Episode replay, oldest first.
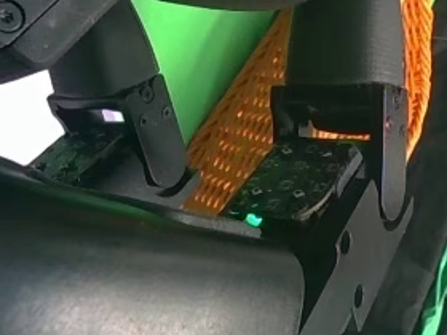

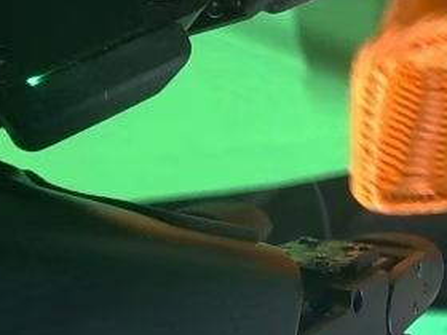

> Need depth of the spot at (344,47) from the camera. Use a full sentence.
Looking through the camera, the spot at (344,47) is about 34.5 centimeters away.
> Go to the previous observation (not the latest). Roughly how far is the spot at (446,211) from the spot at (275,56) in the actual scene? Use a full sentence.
The distance from the spot at (446,211) to the spot at (275,56) is 67.5 centimeters.
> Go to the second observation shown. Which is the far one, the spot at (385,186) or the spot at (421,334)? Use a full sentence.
Comparing the spot at (385,186) with the spot at (421,334), the object at greater depth is the spot at (421,334).
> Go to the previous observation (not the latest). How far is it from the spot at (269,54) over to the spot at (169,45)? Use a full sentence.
Measured in 3D, the distance from the spot at (269,54) to the spot at (169,45) is 9.1 centimeters.
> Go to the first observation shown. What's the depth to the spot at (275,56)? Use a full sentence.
The spot at (275,56) is at a depth of 40.7 centimeters.
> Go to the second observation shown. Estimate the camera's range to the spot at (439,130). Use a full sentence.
In camera coordinates, the spot at (439,130) has a depth of 36.9 centimeters.
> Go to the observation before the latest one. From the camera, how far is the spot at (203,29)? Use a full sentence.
The camera sees the spot at (203,29) at a depth of 36.6 centimeters.
